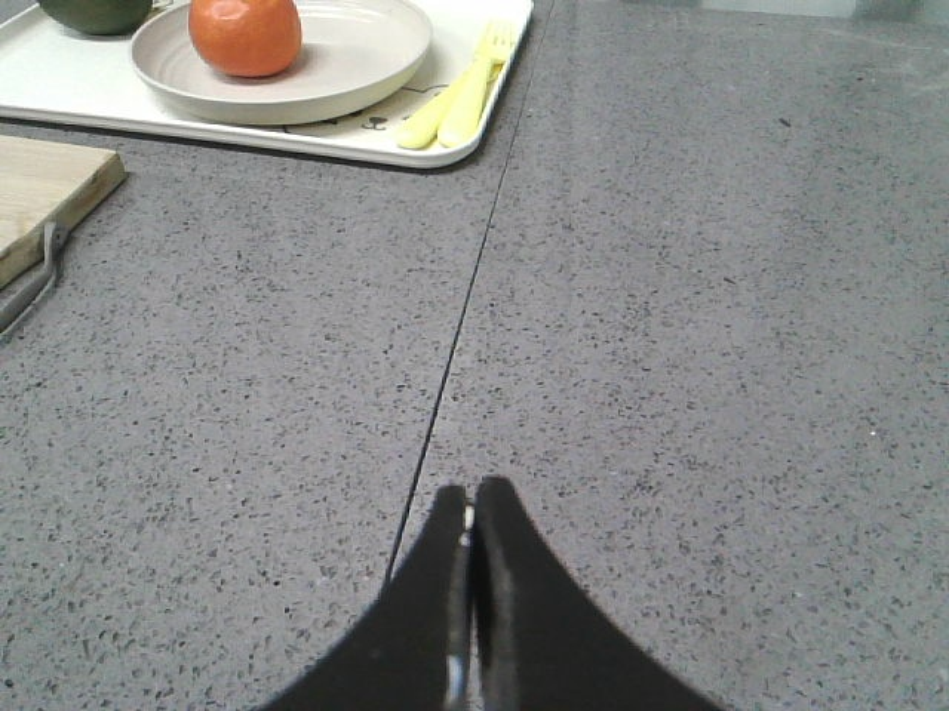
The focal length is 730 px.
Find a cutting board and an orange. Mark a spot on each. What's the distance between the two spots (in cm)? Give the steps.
Cutting board: pixel (51, 181), depth ~ 39.2 cm
Orange: pixel (248, 37), depth ~ 46.4 cm
Offset in the image plane ~ 13.5 cm
Depth offset = 46.4 - 39.2 = 7.2 cm
Total distance = sqrt(offset in the image plane**2 + depth offset**2) = sqrt(13.5**2 + 7.2**2) = 15.3 cm
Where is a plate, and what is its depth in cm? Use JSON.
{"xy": [364, 45], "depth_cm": 55.4}
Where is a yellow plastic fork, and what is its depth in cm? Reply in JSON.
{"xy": [496, 45], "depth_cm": 53.0}
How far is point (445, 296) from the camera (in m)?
0.35
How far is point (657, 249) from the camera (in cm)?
37.8
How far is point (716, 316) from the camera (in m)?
0.34
